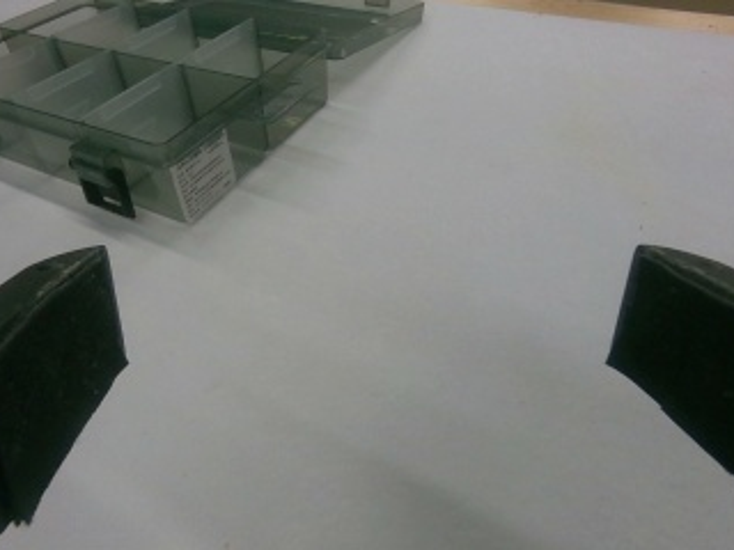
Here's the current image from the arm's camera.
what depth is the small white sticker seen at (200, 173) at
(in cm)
20.6 centimetres
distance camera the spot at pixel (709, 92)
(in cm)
28.8 centimetres
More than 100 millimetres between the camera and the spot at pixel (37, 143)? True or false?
true
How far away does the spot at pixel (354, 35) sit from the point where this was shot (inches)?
13.4 inches
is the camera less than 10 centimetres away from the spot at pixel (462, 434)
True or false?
false
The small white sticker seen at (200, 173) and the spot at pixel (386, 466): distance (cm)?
13.9 centimetres
